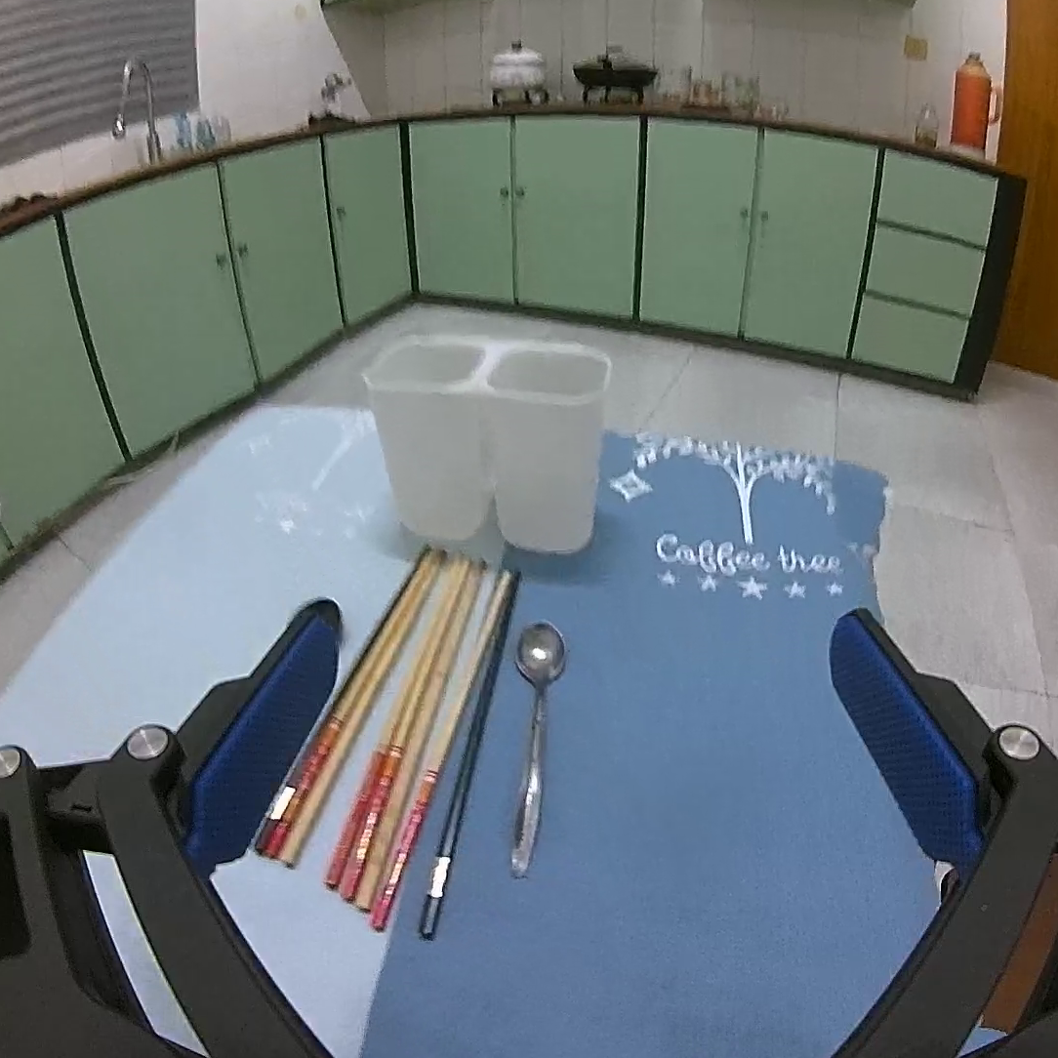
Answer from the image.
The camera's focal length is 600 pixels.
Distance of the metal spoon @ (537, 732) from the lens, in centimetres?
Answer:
28.7 centimetres
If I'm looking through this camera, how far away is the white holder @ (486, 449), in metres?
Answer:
0.373 metres
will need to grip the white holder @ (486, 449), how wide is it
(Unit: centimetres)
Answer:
14.4 centimetres
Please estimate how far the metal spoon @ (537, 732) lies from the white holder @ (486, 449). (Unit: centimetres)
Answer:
17.5 centimetres
